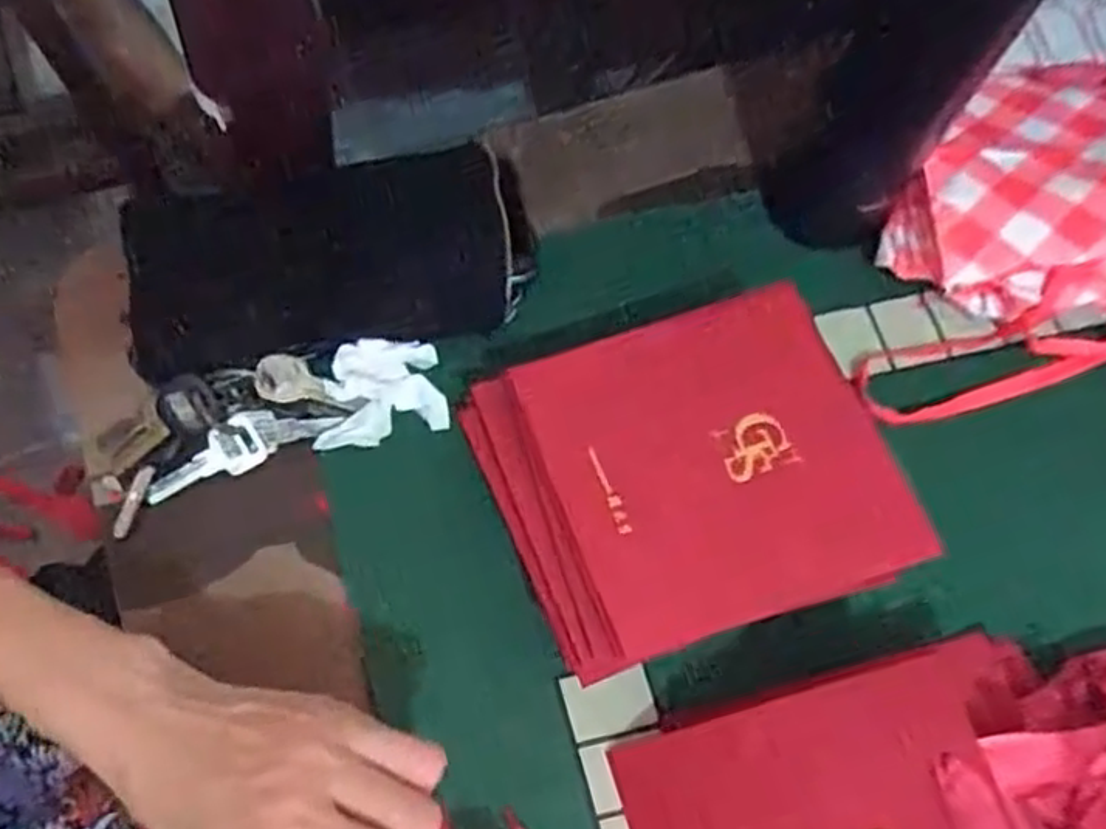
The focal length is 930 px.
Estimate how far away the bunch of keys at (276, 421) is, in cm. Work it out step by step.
Edge pixels: (93, 480), (438, 364)
Real size ≈ 17.7 cm
Apparent size = √((438 − 93)² + (480 − 364)²) = 364 px
Depth = focal length × real size ÷ apparent size = 930 × 17.7 ÷ 364 = 45.2 cm
